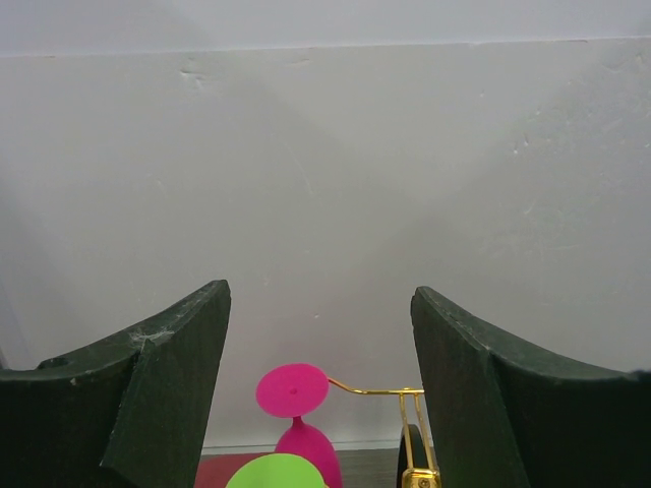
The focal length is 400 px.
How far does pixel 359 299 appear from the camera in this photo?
56.1cm

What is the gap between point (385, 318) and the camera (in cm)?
57.2

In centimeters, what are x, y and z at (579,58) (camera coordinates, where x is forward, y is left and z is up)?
(44.5, -28.7, 21.2)

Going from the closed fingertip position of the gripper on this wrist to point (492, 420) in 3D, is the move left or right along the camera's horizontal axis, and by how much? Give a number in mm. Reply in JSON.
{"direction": "right", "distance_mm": 35}

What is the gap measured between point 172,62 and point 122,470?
1.543 ft

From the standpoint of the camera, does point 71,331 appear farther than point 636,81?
Yes

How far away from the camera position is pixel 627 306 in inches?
22.16

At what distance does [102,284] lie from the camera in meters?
0.549

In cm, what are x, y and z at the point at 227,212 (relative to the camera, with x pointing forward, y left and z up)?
(51.3, 12.6, 4.3)

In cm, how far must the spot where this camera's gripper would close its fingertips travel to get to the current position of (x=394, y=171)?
37.2

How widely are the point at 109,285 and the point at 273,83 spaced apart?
353mm

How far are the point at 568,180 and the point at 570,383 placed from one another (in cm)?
52.8

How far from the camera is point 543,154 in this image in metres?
0.484

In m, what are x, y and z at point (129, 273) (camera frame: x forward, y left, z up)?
(0.544, 0.269, -0.038)

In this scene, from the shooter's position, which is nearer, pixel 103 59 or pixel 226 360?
pixel 103 59

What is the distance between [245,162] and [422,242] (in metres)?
0.250

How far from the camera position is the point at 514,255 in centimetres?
53.5

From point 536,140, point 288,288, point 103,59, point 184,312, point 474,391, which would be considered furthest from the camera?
point 288,288

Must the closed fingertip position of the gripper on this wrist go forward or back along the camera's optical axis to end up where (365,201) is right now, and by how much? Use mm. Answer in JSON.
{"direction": "forward", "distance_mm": 359}

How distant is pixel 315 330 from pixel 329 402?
134 mm

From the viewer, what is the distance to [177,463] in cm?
9.8

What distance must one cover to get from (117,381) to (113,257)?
528mm

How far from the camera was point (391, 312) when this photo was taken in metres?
0.568

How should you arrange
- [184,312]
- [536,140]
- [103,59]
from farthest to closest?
[536,140] → [103,59] → [184,312]

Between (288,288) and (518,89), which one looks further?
(288,288)

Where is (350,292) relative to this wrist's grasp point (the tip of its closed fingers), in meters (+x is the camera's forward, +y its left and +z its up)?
(0.407, -0.037, -0.047)

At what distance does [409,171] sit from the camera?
0.494 meters
